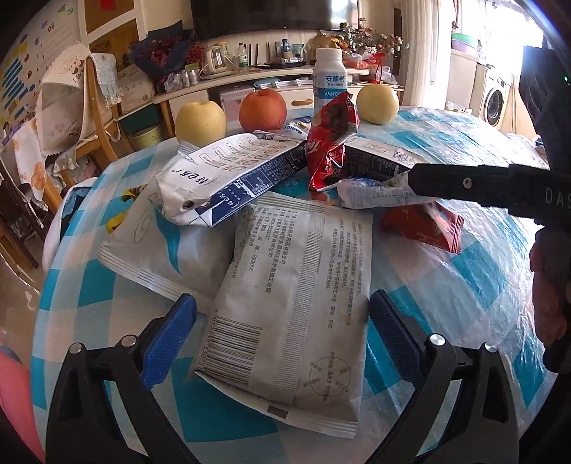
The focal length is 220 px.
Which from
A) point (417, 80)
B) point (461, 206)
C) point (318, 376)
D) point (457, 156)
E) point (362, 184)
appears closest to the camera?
point (318, 376)

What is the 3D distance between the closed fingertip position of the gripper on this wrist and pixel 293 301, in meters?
0.030

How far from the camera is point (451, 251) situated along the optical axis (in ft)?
0.393

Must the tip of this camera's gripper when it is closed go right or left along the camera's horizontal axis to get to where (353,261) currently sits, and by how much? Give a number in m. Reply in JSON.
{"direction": "right", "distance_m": 0.039}

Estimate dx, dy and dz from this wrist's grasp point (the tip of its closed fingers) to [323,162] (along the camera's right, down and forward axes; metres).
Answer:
(0.031, -0.089, 0.028)

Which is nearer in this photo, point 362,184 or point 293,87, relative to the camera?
point 362,184

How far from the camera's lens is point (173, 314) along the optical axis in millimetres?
82

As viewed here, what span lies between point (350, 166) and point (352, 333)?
6.48 inches

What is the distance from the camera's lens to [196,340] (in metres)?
0.108

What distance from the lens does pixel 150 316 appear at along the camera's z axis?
0.114 m

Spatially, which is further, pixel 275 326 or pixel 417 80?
pixel 417 80

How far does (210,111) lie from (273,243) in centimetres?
23.3

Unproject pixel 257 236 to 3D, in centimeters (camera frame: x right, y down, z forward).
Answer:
(-1.4, 0.2, 12.3)

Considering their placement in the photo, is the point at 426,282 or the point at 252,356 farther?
the point at 426,282

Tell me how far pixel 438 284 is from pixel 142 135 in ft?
5.161

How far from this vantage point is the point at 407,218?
14.0 centimetres

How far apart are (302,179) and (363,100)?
255mm

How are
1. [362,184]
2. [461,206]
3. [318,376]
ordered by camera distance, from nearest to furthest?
[318,376] → [362,184] → [461,206]

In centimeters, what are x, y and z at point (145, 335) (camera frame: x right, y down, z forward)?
(-5.3, 4.0, 6.6)

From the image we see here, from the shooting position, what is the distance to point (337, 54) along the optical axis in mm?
230

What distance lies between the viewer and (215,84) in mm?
1024

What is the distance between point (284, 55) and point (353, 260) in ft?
5.385

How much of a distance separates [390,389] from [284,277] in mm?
87

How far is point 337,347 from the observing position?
0.088 m

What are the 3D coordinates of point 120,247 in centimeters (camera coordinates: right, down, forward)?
(-10.1, 0.9, 10.9)

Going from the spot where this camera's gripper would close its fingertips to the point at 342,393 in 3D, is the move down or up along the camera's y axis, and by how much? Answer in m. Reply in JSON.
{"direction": "down", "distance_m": 0.037}

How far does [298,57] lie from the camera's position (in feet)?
3.610
